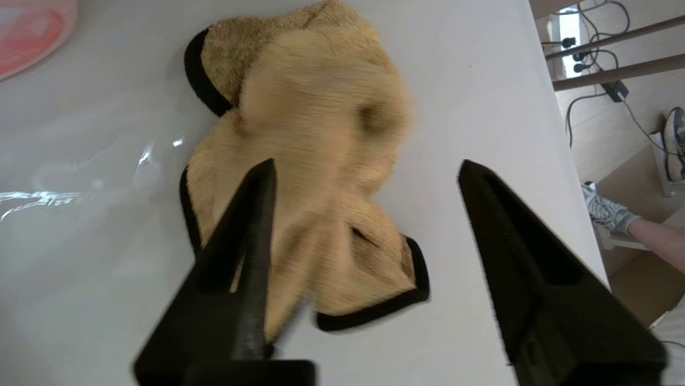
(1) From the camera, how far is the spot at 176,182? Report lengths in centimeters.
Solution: Maybe 20.8 cm.
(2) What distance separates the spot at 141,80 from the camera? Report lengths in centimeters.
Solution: The depth is 19.9 cm.
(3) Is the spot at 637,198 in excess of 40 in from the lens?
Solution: yes
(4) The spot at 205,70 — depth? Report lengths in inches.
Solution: Close to 7.6 in.
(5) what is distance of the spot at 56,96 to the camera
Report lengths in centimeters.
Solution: Estimated at 18.5 cm.
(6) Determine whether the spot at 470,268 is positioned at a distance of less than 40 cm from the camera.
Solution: yes
